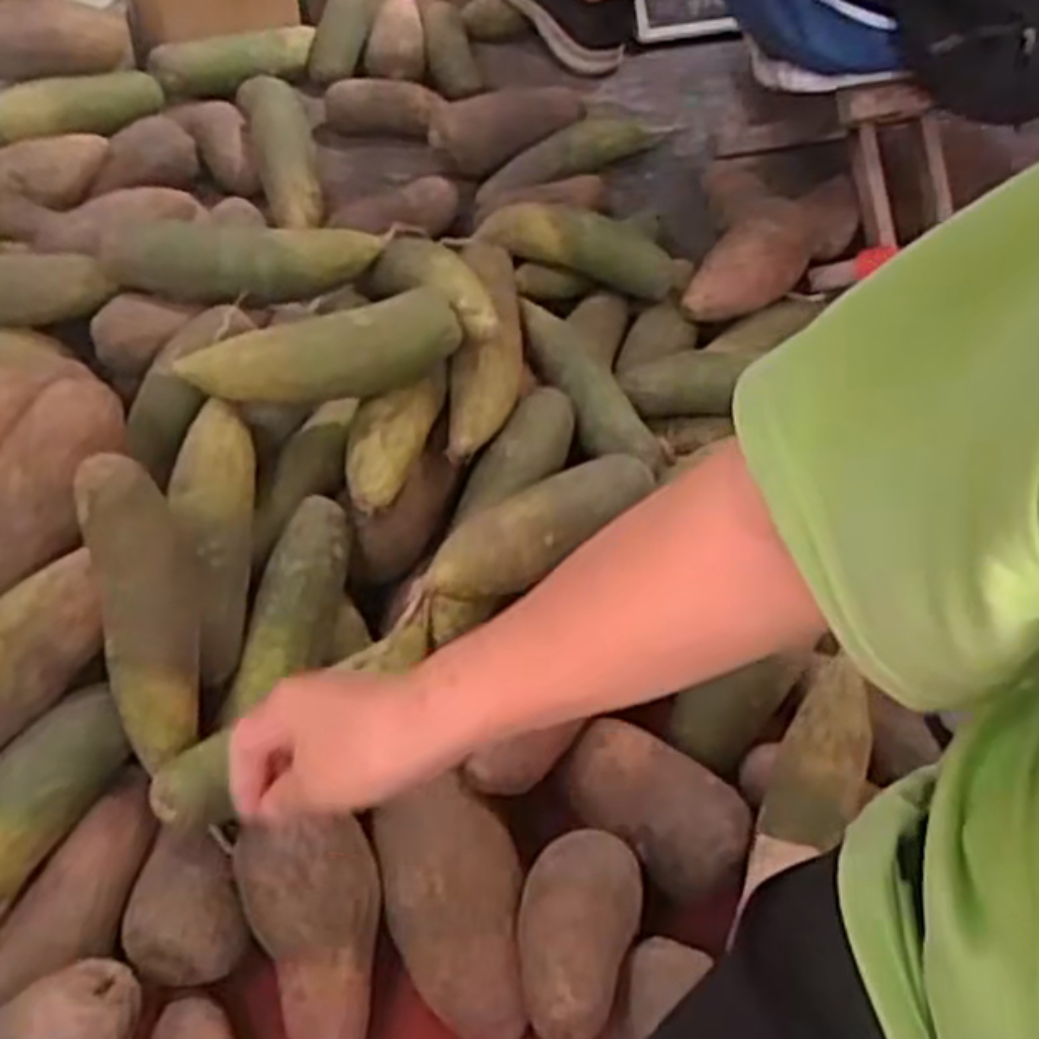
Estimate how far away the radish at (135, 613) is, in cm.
65.2
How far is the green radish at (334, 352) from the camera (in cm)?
74.8
